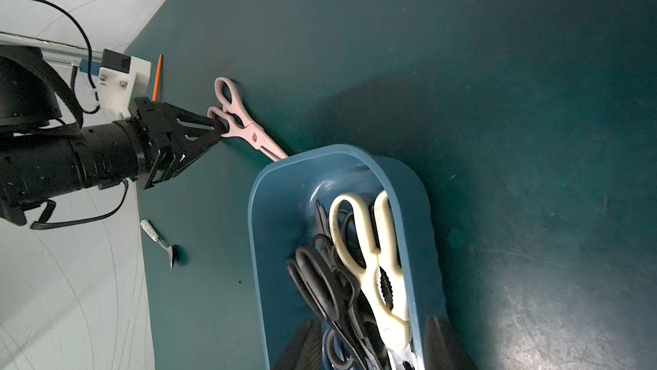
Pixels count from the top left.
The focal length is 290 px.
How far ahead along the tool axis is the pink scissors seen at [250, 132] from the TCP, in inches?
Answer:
10.8in along the approach axis.
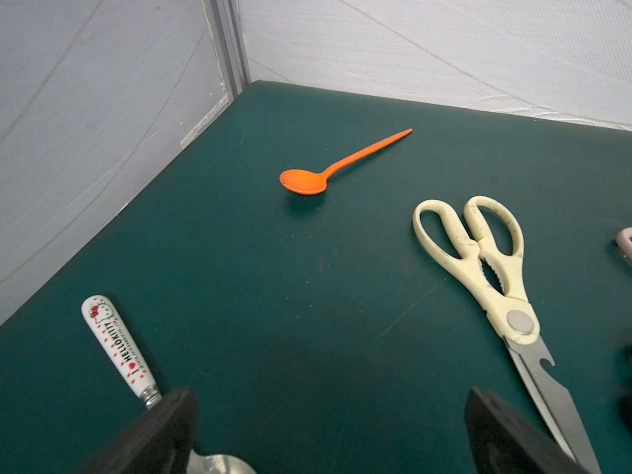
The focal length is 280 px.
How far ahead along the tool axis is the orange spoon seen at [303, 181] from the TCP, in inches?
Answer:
7.6in along the approach axis.
